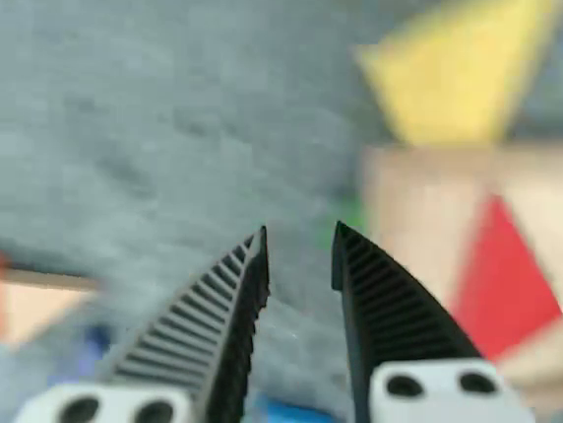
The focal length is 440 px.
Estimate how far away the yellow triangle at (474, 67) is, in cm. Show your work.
Real span ≈ 7.0 cm
Opposite edges: (384, 117), (560, 20)
Apparent span = √((560 − 384)² + (117 − 20)²) = 201 px
Distance = focal length × real span / apparent span = 440 × 7.0 / 201 = 15.3 cm
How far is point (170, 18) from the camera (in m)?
0.148
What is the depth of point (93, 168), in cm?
16.2
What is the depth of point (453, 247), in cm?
18.2
